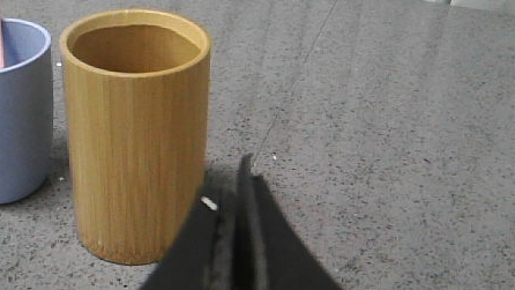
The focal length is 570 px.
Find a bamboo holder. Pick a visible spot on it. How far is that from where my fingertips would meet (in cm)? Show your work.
Where the fingertips would meet: pixel (237, 226), depth ≈ 11.7 cm
Bamboo holder: pixel (142, 99), depth ≈ 28.4 cm
Ahead = object depth - fingertip depth = 28.4 - 11.7 = 16.7 cm
Right of the fingertips ≈ -4.3 cm
Down from the fingertips ≈ -1.7 cm
Distance = sqrt(ahead^2 + right^2 + down^2) = sqrt(16.7^2 + (-4.3)^2 + (-1.7)^2) = 17.3 cm
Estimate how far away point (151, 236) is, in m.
0.328
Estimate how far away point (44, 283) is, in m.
0.323
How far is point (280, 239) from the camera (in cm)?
8.8
